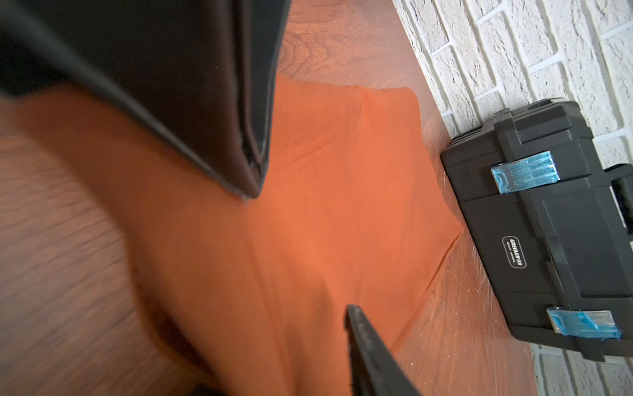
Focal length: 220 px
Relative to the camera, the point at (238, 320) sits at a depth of 10 cm.
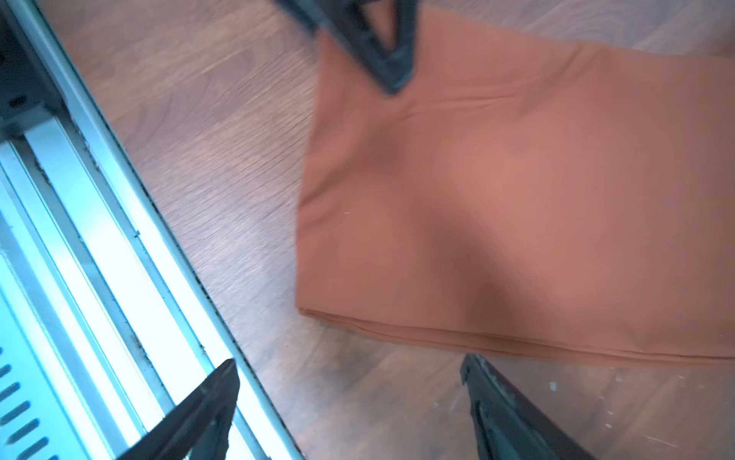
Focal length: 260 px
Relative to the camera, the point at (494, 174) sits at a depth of 19 cm.
